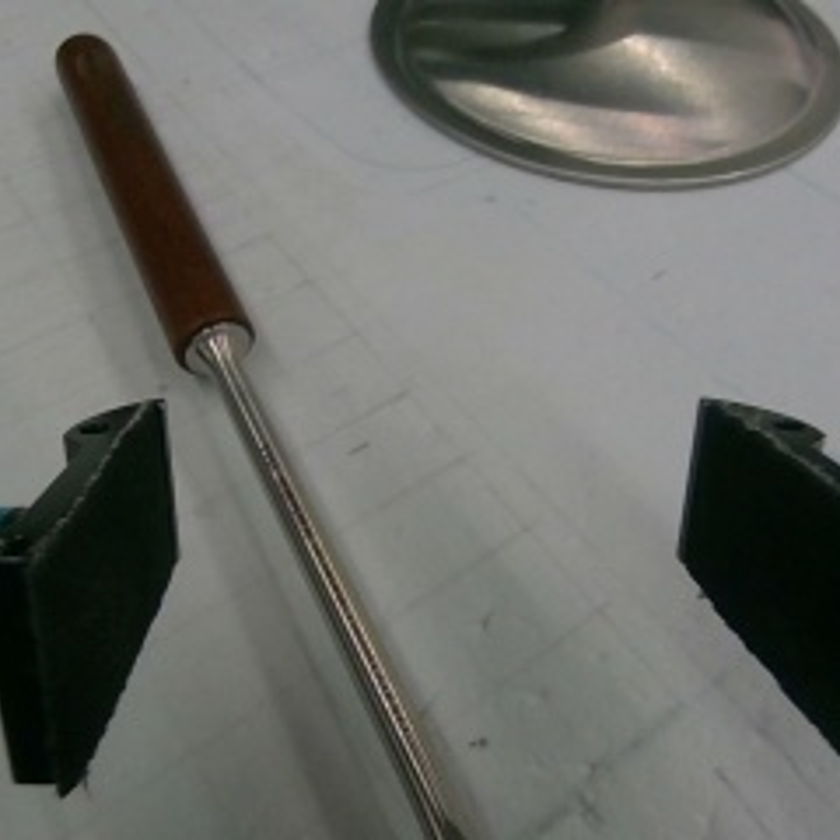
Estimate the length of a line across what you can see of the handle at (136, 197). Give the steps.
Physical size ≈ 1.6 cm
Opposite edges: (114, 209), (176, 178)
Size in pixels = √((176 − 114)² + (209 − 178)²) = 69 px
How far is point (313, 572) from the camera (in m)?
0.14
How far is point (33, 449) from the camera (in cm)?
15.5
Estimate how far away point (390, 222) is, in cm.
19.3
